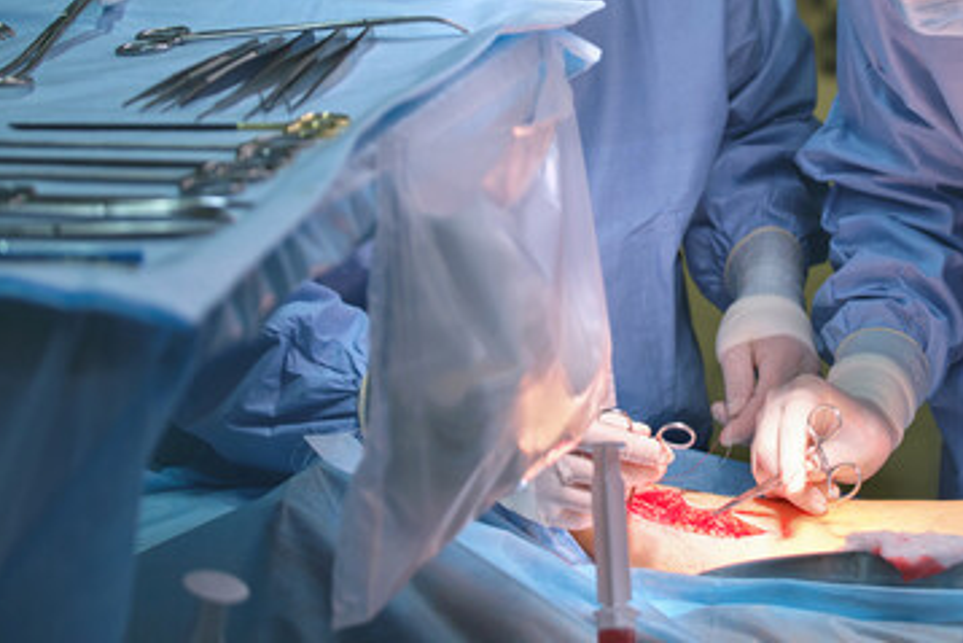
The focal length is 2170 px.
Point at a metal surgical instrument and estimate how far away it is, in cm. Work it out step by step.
Location: (189, 36)
Edge pixels: (117, 47), (469, 30)
Size in the image = √((469 - 117)² + (47 - 30)²) = 352 px
Physical size ≈ 18.0 cm
Distance from the camera = focal length × physical size / size in the image = 2170 × 18.0 / 352 = 111.0 cm
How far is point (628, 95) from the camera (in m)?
1.563
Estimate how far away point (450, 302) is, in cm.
92.4
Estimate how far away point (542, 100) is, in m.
1.047
